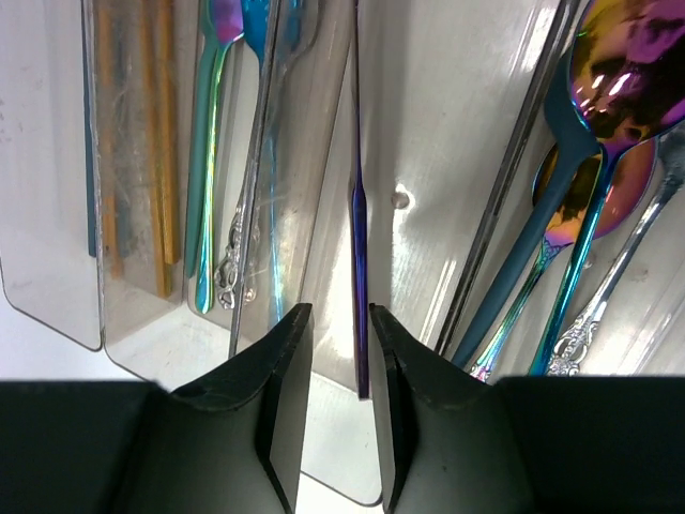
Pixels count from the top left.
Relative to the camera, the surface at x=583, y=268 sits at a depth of 16 centimeters.
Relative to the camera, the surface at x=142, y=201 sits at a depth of 25 centimeters.
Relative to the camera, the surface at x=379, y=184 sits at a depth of 19 centimeters.
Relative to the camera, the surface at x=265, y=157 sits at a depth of 21 centimeters.
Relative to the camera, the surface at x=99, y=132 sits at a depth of 25 centimeters.
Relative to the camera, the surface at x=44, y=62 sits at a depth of 26 centimeters.
